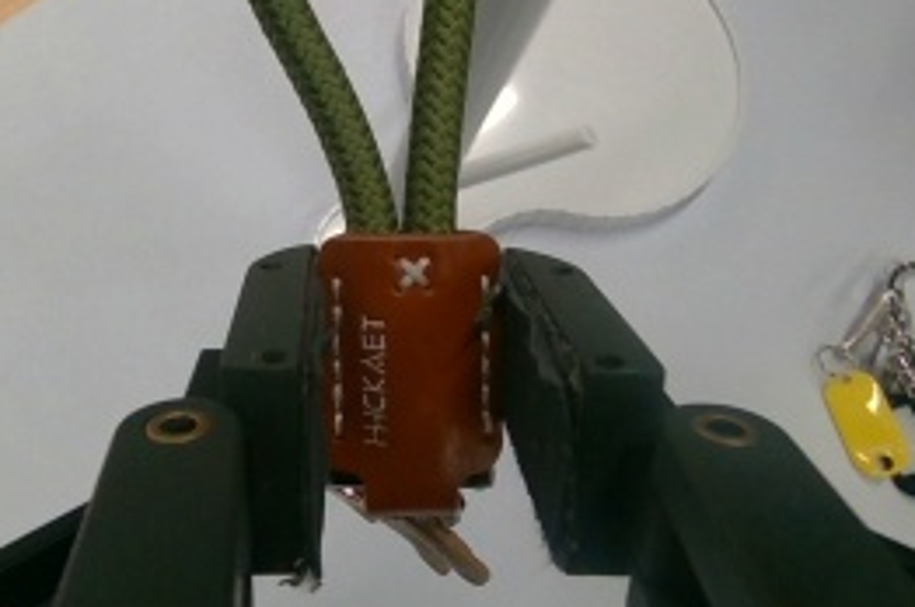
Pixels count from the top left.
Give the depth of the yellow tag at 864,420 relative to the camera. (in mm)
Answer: About 331 mm from the camera.
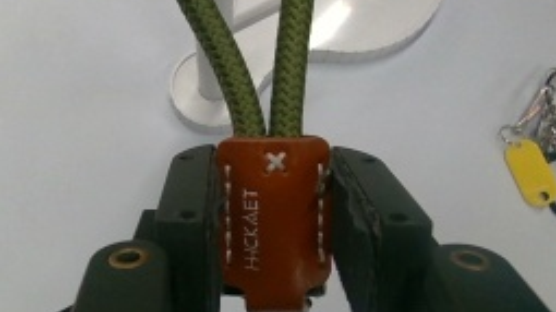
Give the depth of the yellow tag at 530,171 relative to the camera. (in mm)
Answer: About 323 mm from the camera.
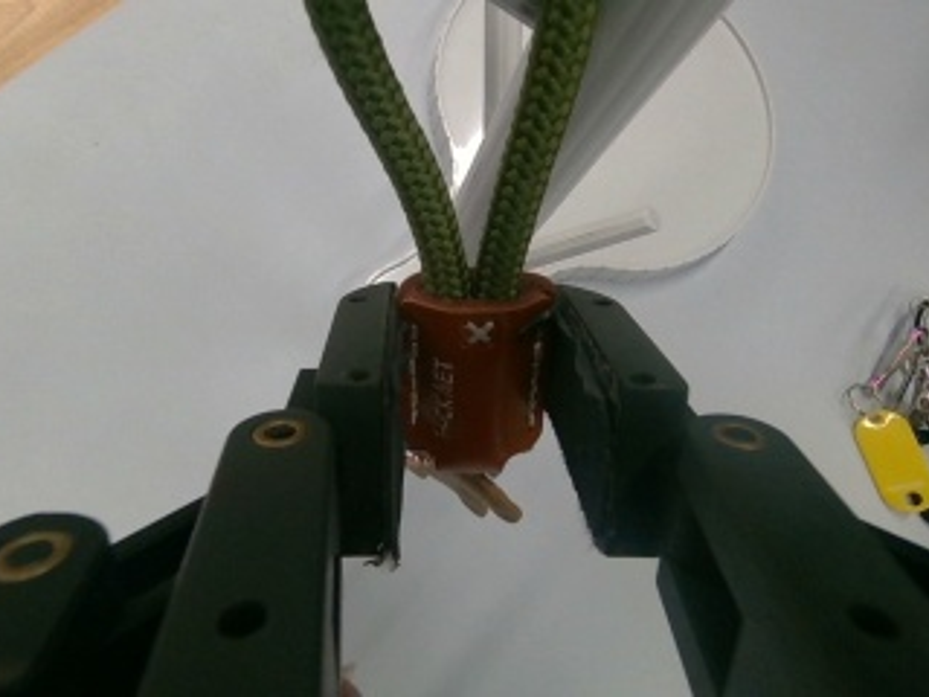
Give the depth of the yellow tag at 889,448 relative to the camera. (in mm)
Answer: About 285 mm from the camera.
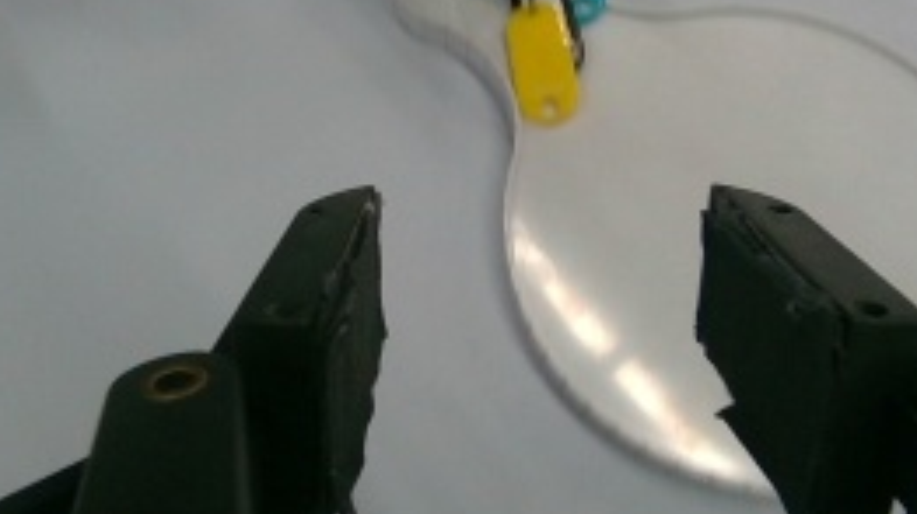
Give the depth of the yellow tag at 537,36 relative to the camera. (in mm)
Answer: About 272 mm from the camera.
